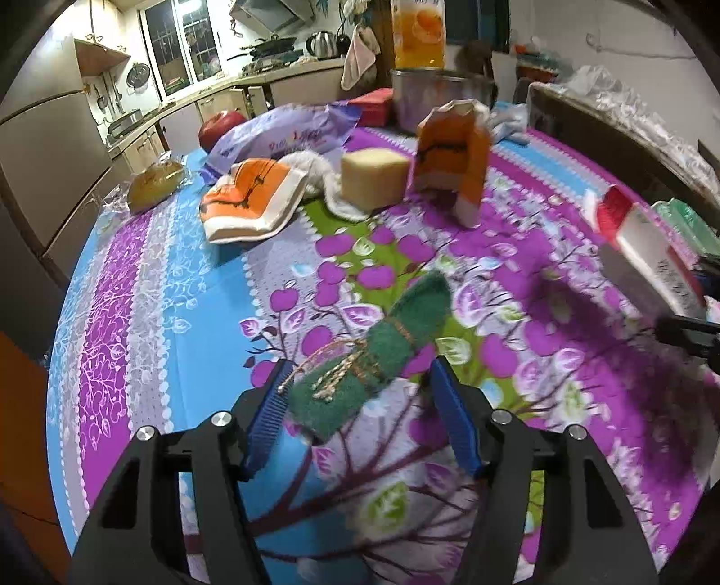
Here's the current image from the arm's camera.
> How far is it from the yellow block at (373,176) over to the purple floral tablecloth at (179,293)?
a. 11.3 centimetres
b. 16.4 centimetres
b
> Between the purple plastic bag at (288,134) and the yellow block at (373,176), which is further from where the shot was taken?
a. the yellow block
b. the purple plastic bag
b
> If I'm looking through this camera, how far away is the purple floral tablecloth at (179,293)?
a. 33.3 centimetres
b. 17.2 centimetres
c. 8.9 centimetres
b
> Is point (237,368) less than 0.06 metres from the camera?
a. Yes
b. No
b
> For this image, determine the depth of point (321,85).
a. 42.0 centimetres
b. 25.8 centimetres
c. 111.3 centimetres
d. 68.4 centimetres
c
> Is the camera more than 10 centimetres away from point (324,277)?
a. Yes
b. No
a
